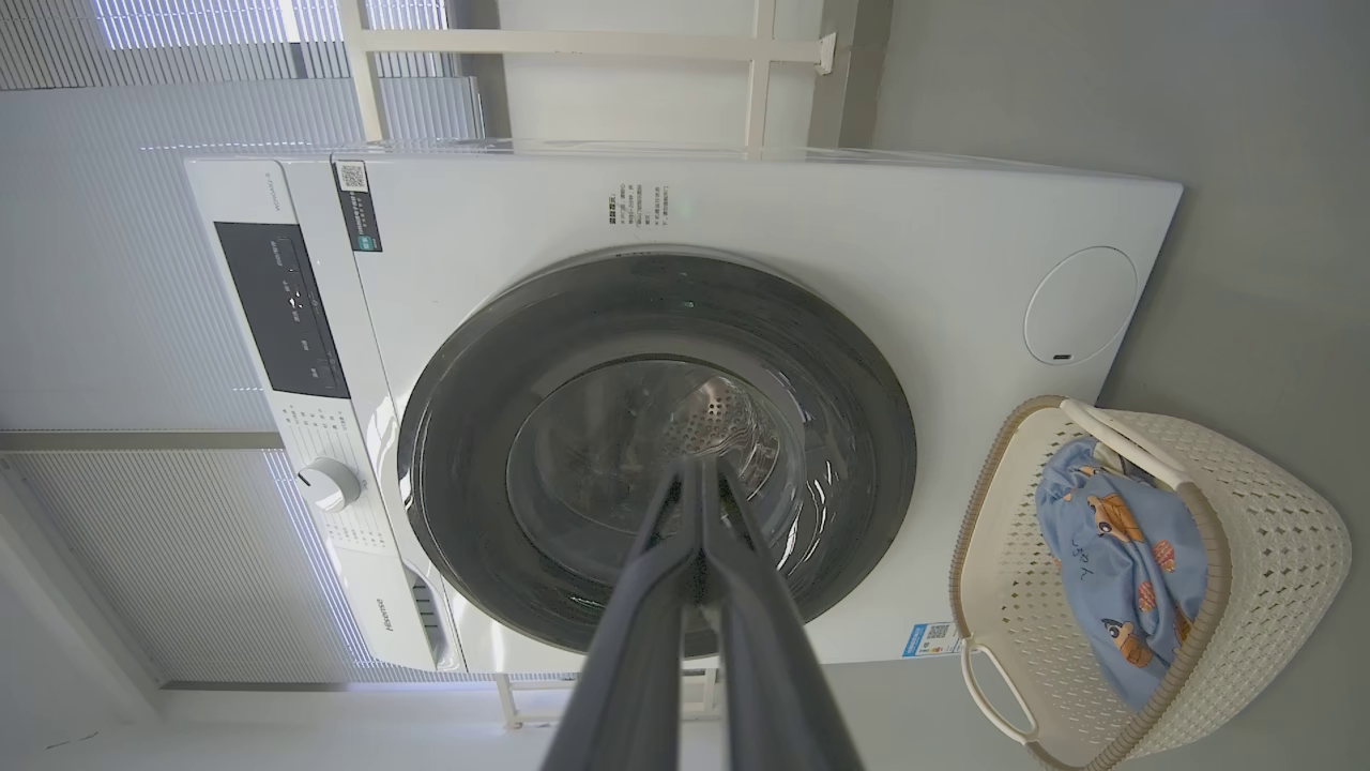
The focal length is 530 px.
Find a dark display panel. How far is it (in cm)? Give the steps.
Position in the image: (280, 310)
Opposite edges: (255, 223), (313, 396)
Span in the image = sqrt((313 - 255)**2 + (396 - 223)**2) = 182 px
Physical span ~ 14.8 cm
Depth = focal length * physical span / span in the image = 530 * 14.8 / 182 = 43.1 cm
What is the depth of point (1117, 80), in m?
0.49
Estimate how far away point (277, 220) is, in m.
0.40
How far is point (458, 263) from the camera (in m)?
0.41
